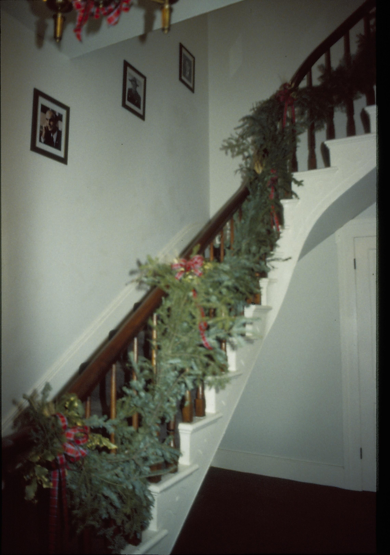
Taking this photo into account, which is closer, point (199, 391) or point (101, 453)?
point (101, 453)

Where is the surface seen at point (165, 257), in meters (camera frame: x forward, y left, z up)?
(3.76, 0.30, 0.20)

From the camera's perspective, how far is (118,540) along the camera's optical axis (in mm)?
1521

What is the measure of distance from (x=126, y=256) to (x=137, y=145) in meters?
1.06

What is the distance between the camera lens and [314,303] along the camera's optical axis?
379cm

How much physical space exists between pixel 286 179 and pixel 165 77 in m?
2.01

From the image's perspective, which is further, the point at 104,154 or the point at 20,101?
the point at 104,154

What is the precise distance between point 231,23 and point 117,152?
2841 mm

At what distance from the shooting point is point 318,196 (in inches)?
113

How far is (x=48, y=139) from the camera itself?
253cm

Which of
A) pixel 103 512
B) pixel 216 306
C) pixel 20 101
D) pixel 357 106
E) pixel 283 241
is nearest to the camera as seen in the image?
pixel 103 512

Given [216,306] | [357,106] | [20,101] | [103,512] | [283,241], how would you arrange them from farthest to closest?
[357,106] → [283,241] → [20,101] → [216,306] → [103,512]

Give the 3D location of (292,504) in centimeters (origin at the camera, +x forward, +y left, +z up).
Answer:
(314, -82, -192)

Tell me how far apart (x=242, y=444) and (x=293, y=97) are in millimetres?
3389

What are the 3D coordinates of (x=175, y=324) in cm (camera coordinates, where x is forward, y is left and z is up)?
(177, 10, -22)

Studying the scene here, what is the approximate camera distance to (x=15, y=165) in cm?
229

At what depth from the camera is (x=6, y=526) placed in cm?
143

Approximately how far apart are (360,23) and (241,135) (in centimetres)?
204

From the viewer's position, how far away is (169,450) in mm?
1686

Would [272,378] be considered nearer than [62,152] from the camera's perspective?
No

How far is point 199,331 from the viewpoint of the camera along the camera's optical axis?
5.84 ft

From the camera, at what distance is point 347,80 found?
3248mm

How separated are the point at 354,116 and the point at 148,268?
3085 mm
